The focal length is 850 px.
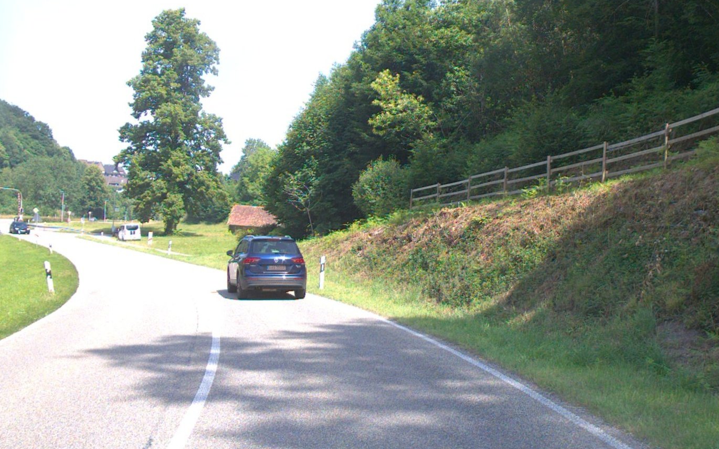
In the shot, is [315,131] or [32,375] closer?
[32,375]

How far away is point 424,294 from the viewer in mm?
24105

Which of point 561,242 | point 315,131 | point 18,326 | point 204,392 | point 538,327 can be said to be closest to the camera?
point 204,392

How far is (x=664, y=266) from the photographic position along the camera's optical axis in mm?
13015

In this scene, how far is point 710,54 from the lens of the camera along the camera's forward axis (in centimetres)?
2954

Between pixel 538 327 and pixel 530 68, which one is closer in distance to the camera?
pixel 538 327

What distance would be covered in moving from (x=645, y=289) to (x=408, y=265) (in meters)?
15.2

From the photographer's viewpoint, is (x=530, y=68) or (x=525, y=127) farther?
(x=530, y=68)

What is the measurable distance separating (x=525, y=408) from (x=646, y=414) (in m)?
1.09

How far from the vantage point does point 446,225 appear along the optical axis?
87.9 ft

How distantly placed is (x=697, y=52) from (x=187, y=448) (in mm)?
28296

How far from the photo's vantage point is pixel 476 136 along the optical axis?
4479 cm

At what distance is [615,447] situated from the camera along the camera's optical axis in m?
6.34

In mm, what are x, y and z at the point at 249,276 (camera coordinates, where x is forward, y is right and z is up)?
(21440, -2767, -1243)

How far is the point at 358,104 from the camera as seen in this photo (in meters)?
54.2

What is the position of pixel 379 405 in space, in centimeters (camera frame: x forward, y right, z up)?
(805, 19, -165)

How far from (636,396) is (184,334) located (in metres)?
8.48

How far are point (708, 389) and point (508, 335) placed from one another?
4.76 meters

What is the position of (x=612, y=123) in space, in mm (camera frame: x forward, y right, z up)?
(27151, 8166, 3119)

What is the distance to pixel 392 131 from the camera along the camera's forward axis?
4696 centimetres

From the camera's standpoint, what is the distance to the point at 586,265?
15892mm

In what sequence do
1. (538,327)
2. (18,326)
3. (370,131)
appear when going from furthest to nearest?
1. (370,131)
2. (18,326)
3. (538,327)

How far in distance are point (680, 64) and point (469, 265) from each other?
39.2ft
